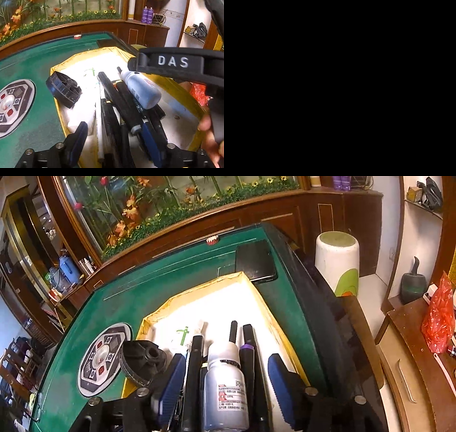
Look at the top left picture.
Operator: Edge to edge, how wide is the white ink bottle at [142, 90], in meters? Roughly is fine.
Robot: 0.03 meters
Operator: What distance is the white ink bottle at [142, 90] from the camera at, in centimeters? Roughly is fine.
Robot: 16 centimeters
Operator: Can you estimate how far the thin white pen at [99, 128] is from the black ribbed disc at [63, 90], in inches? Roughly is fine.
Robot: 3 inches
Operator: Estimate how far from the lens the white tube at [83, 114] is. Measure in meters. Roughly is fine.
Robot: 0.15 meters
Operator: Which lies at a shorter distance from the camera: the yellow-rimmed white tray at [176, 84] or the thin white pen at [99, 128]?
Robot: the thin white pen
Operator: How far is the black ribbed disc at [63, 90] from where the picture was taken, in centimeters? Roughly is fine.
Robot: 16 centimeters
